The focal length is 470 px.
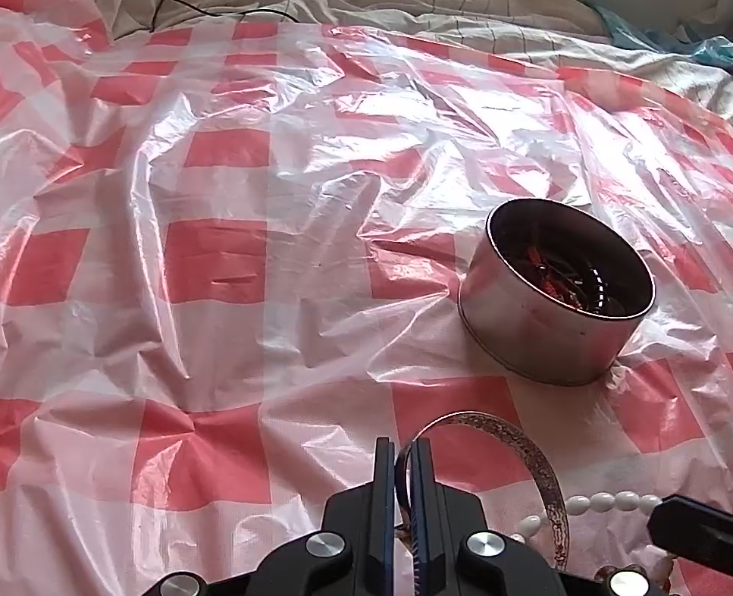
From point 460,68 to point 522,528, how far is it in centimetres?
54.2

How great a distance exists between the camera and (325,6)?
645 mm

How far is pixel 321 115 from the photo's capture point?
37.7 cm

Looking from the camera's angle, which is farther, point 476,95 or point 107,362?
point 476,95

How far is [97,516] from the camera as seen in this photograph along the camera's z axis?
131 millimetres

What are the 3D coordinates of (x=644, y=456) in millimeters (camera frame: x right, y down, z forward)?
(132, 74, 185)

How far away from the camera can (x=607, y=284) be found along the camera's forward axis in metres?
0.241

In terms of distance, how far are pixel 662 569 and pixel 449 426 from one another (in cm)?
11.6

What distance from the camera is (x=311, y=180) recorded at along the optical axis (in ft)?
0.953

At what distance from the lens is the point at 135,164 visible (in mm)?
265

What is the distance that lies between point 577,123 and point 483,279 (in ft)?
1.179

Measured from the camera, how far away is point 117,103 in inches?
12.87

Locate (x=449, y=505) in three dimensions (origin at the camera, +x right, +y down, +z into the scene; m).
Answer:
(0.017, 0.043, 0.089)

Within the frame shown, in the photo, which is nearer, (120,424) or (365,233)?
(120,424)

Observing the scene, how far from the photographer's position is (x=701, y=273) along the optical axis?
296 millimetres

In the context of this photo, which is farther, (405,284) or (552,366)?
(405,284)

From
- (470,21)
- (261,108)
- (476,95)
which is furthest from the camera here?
(470,21)

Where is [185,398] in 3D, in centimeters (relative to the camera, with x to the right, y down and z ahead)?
(-8.0, 4.2, 19.0)

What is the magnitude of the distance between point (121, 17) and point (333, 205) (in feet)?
1.759

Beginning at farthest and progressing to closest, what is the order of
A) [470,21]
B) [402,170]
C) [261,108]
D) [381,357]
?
[470,21]
[261,108]
[402,170]
[381,357]

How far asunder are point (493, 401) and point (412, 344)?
0.046 meters

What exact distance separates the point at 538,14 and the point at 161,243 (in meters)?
0.925

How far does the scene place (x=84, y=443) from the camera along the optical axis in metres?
0.156
